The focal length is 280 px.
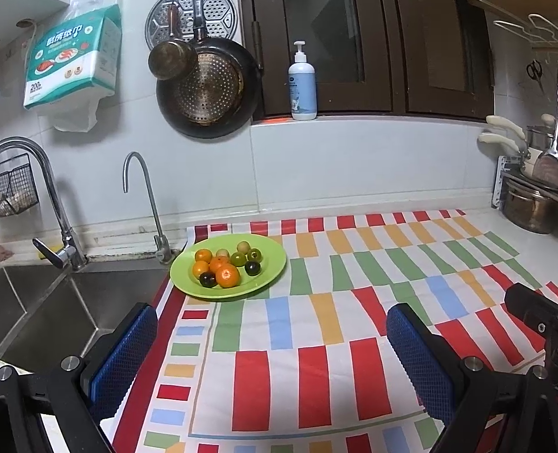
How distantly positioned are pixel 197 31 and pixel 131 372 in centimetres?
61.0

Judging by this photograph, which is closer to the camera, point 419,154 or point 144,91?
point 144,91

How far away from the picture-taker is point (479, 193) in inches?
26.40

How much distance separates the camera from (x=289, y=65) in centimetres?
58.6

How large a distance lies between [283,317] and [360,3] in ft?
2.435

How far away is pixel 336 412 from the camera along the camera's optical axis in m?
0.242

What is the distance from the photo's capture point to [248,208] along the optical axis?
663mm

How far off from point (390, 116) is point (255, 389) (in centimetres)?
65.4

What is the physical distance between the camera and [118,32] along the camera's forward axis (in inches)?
17.37

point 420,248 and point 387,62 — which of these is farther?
point 387,62

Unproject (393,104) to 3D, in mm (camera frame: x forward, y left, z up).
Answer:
(637, -303, 319)

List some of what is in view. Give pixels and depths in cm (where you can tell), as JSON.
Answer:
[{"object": "striped cloth", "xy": [320, 317], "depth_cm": 38.4}, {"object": "pump bottle", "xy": [302, 87], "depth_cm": 55.7}, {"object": "green plate", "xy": [271, 270], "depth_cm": 48.1}, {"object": "dark pan", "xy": [207, 96], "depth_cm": 50.7}, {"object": "fruits", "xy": [227, 269], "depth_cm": 45.0}, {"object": "tabletop", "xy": [546, 245]}]

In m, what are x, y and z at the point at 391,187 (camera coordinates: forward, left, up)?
(0.662, -0.287, 0.098)

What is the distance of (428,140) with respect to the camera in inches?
24.11

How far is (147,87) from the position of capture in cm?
52.0

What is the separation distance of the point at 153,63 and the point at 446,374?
22.79 inches

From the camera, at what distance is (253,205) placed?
66.0 cm

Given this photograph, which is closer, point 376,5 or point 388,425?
point 388,425
